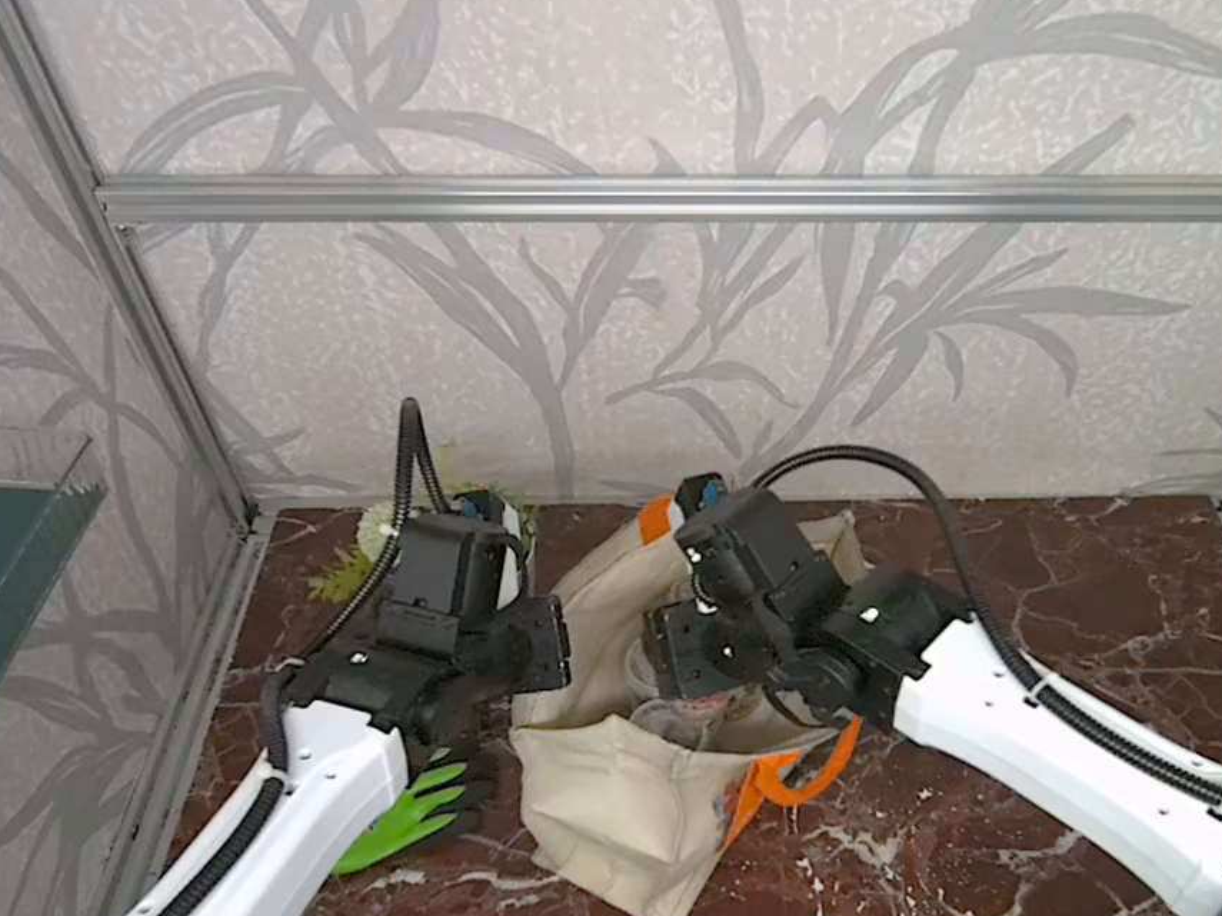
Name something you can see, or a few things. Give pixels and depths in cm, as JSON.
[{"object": "green black garden glove", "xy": [413, 818], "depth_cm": 96.1}]
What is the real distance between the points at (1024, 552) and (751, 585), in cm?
67.4
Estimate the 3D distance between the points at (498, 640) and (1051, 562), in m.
0.720
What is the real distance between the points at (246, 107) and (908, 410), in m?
0.719
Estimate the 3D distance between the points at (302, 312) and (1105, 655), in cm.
90.1
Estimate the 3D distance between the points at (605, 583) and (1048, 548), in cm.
56.6
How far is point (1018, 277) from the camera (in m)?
1.056
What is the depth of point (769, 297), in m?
1.069
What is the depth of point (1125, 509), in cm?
125.0
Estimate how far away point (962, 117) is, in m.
0.931
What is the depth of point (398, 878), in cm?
94.0
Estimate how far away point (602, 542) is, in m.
0.870
